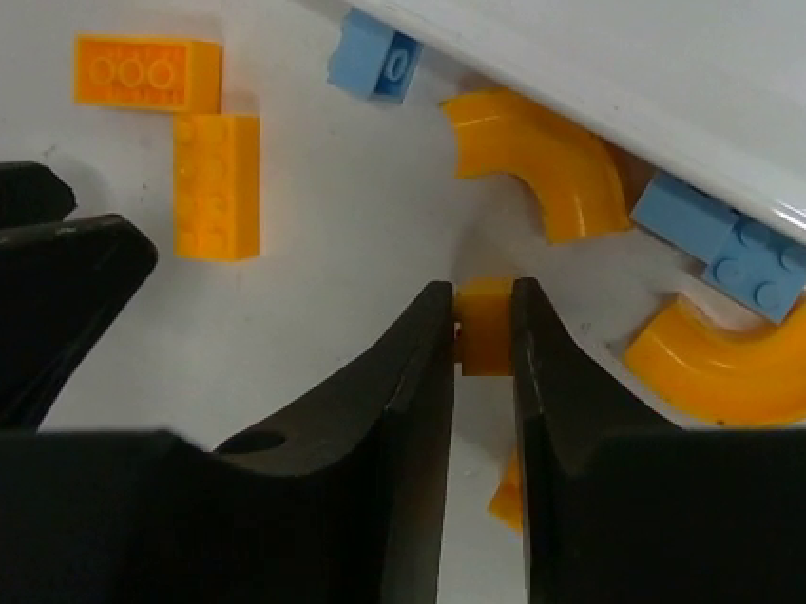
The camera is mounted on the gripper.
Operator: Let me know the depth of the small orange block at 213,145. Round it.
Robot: approximately 16 cm
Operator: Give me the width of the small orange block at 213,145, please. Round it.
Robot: approximately 2 cm
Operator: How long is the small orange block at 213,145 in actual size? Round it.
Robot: approximately 3 cm
